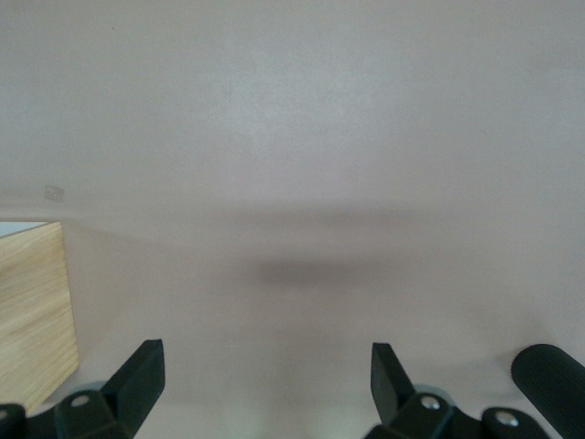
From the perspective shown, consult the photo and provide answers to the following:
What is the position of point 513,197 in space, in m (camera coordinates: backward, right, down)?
(-0.525, 0.327, -0.036)

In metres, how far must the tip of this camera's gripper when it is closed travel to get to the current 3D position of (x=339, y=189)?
0.389

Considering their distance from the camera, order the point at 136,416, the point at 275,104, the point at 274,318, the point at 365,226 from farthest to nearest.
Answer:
1. the point at 274,318
2. the point at 365,226
3. the point at 275,104
4. the point at 136,416

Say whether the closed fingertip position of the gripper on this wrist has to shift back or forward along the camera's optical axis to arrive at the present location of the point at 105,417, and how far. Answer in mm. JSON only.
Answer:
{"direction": "back", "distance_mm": 62}

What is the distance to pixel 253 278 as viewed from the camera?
56.4cm

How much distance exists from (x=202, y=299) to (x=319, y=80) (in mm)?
382

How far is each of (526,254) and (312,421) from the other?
1.479 feet

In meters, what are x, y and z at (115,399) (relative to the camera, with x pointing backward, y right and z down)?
(-0.113, -0.058, 0.057)

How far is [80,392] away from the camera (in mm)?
123

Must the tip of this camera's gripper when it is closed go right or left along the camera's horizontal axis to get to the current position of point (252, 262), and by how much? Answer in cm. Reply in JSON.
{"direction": "left", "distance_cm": 5.5}

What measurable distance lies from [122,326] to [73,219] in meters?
0.191

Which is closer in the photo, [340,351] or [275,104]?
[275,104]

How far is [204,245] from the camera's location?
0.555m

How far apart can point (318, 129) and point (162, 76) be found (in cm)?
23.6

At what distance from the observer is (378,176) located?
524mm

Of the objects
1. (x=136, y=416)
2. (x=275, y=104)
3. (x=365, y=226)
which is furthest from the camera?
(x=365, y=226)

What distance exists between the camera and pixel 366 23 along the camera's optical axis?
1.575 ft

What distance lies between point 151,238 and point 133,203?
6.0 centimetres

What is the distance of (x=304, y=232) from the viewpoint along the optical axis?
54.6 centimetres

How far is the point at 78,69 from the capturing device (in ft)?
1.651

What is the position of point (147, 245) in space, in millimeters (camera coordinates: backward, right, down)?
(-557, -232, 39)

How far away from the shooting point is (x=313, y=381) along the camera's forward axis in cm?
60.2

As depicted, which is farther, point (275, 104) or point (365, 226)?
point (365, 226)

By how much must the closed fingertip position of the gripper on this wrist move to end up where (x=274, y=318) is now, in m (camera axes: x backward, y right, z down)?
(-0.414, -0.022, 0.100)

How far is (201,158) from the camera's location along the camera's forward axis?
1.724 feet

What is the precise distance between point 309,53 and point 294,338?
17.28 inches

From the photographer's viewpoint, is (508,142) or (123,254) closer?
(508,142)
